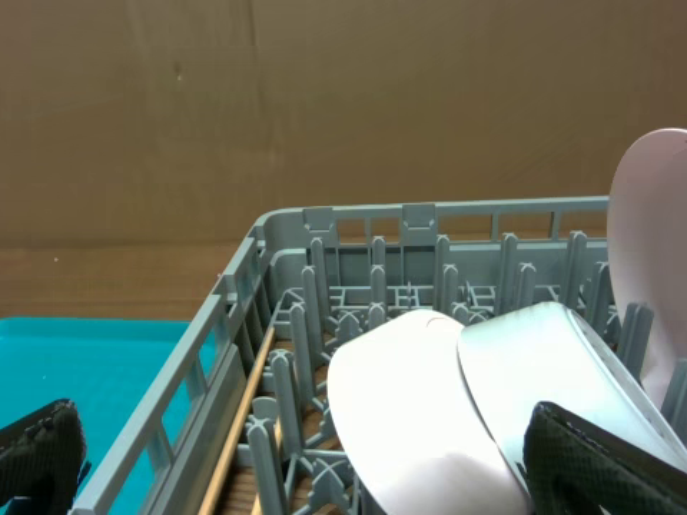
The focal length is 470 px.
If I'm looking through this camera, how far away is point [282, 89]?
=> 549 mm
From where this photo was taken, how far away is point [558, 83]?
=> 536 mm
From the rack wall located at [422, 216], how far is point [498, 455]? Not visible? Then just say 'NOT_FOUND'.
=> 291 mm
